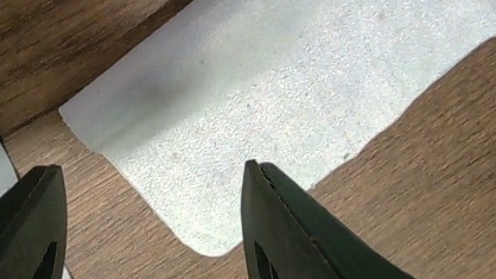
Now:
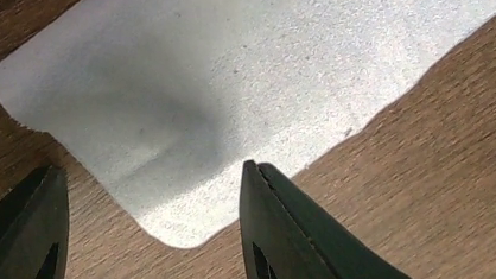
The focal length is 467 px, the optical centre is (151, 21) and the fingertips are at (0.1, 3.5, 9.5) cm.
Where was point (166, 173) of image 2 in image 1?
[195, 190]
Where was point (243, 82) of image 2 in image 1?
[255, 114]
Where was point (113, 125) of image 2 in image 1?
[153, 150]
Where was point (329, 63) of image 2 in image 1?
[325, 98]
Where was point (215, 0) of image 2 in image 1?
[229, 50]
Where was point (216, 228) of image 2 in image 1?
[238, 239]
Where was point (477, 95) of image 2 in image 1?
[460, 125]
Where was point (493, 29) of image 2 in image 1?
[466, 67]
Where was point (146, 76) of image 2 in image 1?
[178, 110]
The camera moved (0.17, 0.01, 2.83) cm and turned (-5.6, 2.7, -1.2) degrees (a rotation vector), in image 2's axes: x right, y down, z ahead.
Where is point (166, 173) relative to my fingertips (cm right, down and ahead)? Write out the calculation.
Match in image 1: (195, 190)
Lens distortion: small
With the camera's turn undone = (195, 190) rotated by (5.6, -2.7, 1.2) degrees = (169, 140)
Shift in y = 140 - 173 = -33 px
Pixels from centre = 140 - 21 = 119 px
Depth = (focal length · move down - pixels from centre · move ahead) / shift = (467 · 0.01 - 119 · 2.83) / (-33) = (4.67 - 336.77) / (-33) = -332.1 / (-33) = 10.1 cm
Right of the camera = (x - centre x) · depth / focal length = (166 - 151) · 10.1 / 467 = 0.3 cm
Down from the camera = (y - centre y) · depth / focal length = (173 - 21) · 10.1 / 467 = 3.3 cm
Offset = (right, down, depth) - fingertips = (0.3, 3.3, 10.1) - (0.1, 3.5, 9.5) = (0.2, -0.2, 0.6) cm
Would closing now pinch that exact spot? maybe
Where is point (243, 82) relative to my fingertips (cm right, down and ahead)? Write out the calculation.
Match in image 1: (255, 114)
Lens distortion: small
With the camera's turn undone = (255, 114) rotated by (5.6, -2.7, 1.2) degrees = (229, 69)
Shift in x = 229 - 243 = -14 px
Pixels from centre = 229 - 151 = 78 px
Depth = (focal length · move right - pixels from centre · move ahead) / shift = (467 · 0.17 - 78 · 2.83) / (-14) = (79.39 - 220.74) / (-14) = -141.35 / (-14) = 10.1 cm
Right of the camera = (x - centre x) · depth / focal length = (243 - 151) · 10.1 / 467 = 2.0 cm
Down from the camera = (y - centre y) · depth / focal length = (82 - 21) · 10.1 / 467 = 1.3 cm
Offset = (right, down, depth) - fingertips = (2.0, 1.3, 10.1) - (0.1, 3.5, 9.5) = (1.9, -2.2, 0.6) cm
Would closing now pinch that exact spot? maybe
